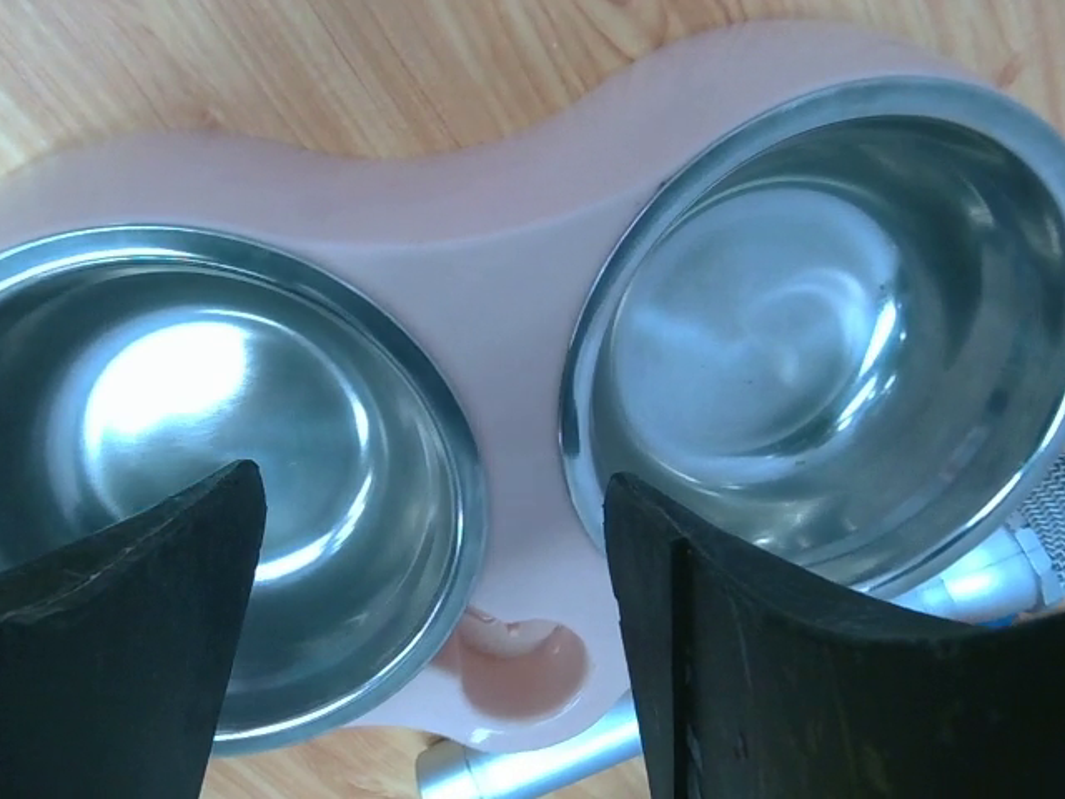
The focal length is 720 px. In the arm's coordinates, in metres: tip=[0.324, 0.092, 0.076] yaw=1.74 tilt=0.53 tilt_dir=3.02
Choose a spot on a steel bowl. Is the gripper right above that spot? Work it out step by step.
Steel bowl: pixel (130, 357)
Spot straight below the gripper: (422, 449)
Gap right in the image ≈ -0.072 m
Gap up in the image ≈ 0.013 m
Image right, in the arm's axes = (cos(yaw), sin(yaw)) = (cos(1.74), sin(1.74)) = (-0.168, 0.986)
Image up, in the arm's axes = (-sin(yaw), cos(yaw)) = (-0.986, -0.168)
Move = gap right × image right + gap up × image up = -0.072 × (-0.168, 0.986) + 0.013 × (-0.986, -0.168) = (-0.001, -0.073) m
New position = tip + move = (0.324, 0.092) + (-0.001, -0.073) = (0.323, 0.019) m
Length of the move = √((-0.001)² + (-0.073)²) = 0.073 m
Lined up (within 0.02 m)? 0.073 ≥ 0.02, so no
